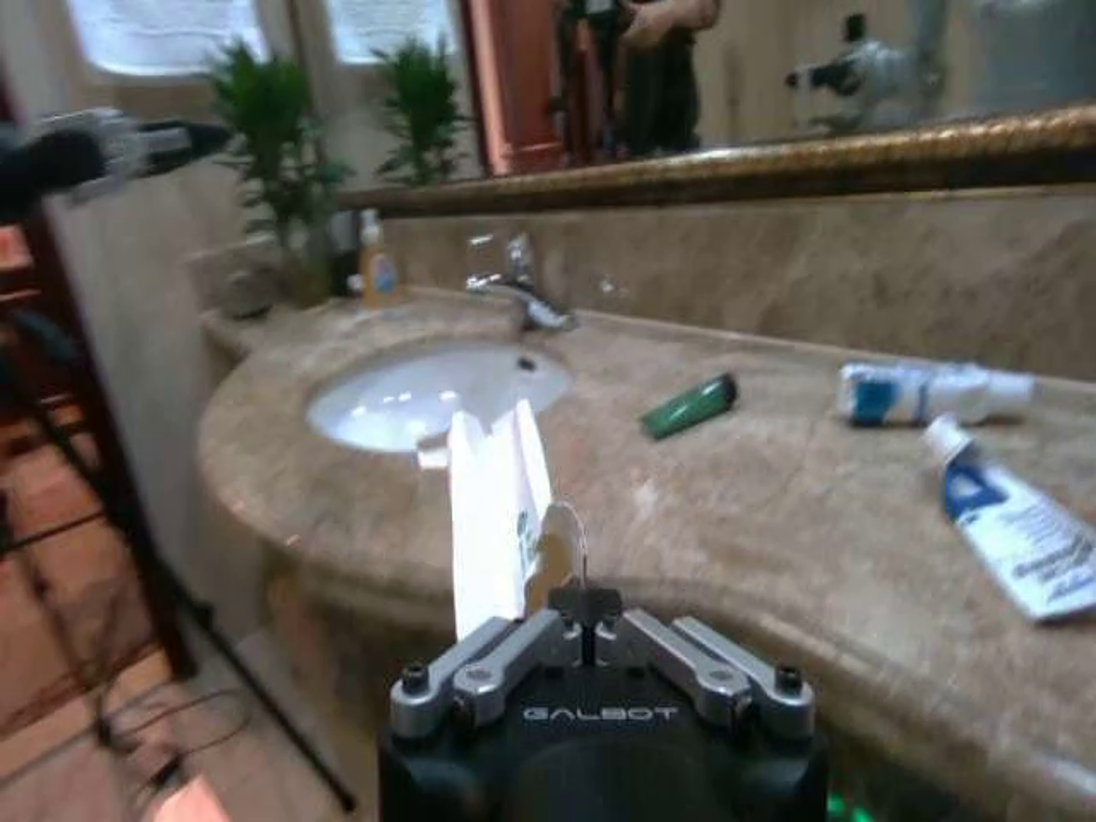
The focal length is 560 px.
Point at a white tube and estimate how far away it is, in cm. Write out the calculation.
Position in the image: (1033, 543)
Edge pixels: (976, 551), (1037, 491)
Span in pixels = sqrt((1037 - 976)^2 + (551 - 491)^2) = 86 px
Physical span: about 5.4 cm
Depth = focal length * physical span / span in pixels = 560 * 5.4 / 86 = 35.2 cm
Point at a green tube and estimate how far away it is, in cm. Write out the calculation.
Position in the image: (713, 398)
Edge pixels: (644, 428), (735, 388)
Span in pixels = sqrt((735 - 644)^2 + (428 - 388)^2) = 99 px
Physical span: about 10.0 cm
Depth = focal length * physical span / span in pixels = 560 * 10.0 / 99 = 56.6 cm
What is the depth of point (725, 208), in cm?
70.9
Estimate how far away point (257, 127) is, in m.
1.419
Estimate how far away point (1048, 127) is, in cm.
46.0
